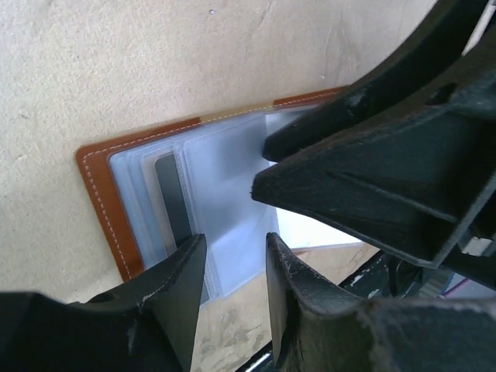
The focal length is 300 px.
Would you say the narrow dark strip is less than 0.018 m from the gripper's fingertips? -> no
